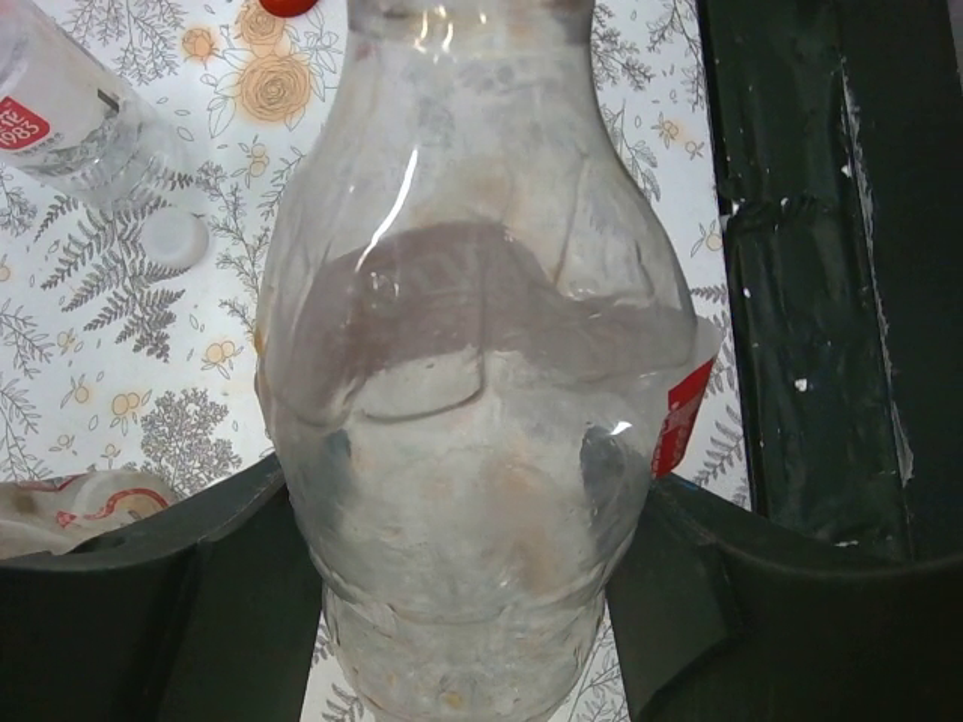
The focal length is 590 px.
Q: If the cap located at 172,232 is ranked as more distant from the camera than the bottle located at 516,421, is that ranking wrong or correct?
A: correct
Q: Which of the bottle located at 516,421 or the cap located at 172,232 could be slid left, as the camera sees it, without getting any closer to the other?
A: the cap
Q: Working up from the photo's lower edge, would the cap located at 172,232 be met later than the bottle located at 516,421?
A: yes
Q: For someone standing across from the camera and looking straight back at it, is the bottle located at 516,421 to the right or left of the cap located at 172,232?
A: left
